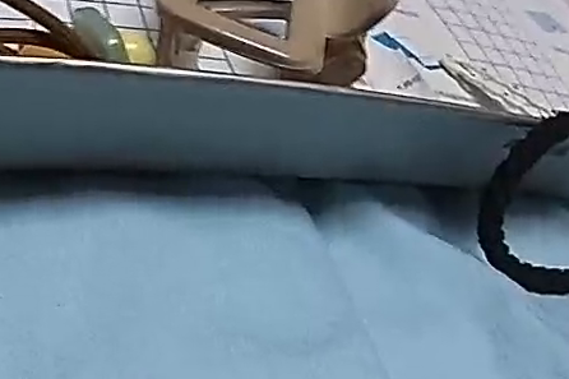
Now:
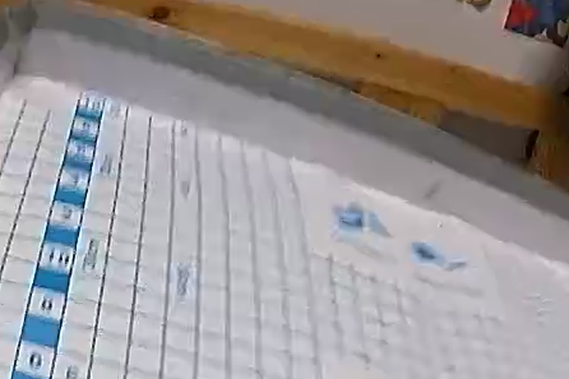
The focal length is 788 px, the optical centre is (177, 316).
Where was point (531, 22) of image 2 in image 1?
out of view
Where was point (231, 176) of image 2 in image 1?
out of view
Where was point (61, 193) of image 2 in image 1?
out of view
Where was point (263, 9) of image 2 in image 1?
out of view
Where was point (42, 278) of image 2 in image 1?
out of view
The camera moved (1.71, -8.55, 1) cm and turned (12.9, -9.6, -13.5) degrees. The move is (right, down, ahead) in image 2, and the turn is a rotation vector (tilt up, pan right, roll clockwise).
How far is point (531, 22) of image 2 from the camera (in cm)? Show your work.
In image 1: out of view, so can't triangulate
Estimated depth ≈ 96.3 cm
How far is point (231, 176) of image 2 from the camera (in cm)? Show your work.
In image 1: out of view, so can't triangulate
Estimated depth ≈ 29.4 cm
